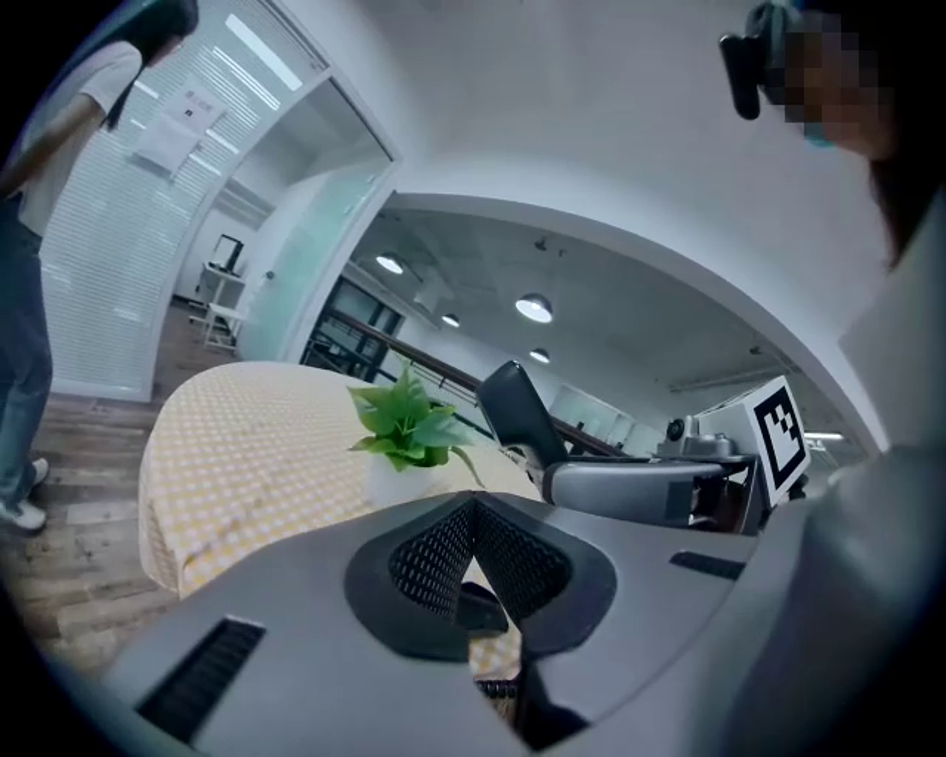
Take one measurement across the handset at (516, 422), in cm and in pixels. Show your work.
Actual size ≈ 3.1 cm
Endpoints: (495, 434), (544, 407)
Size in the image = √((544 - 495)² + (434 - 407)²) = 56 px
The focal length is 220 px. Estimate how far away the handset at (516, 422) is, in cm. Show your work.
Depth = focal length × actual size / size in the image = 220 × 3.1 / 56 = 12.2 cm
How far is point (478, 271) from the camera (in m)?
4.763
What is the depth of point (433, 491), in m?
0.414
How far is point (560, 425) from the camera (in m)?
1.046
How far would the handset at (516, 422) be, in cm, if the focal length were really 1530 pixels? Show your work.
Depth = focal length × actual size / size in the image = 1530 × 3.1 / 56 = 84.7 cm
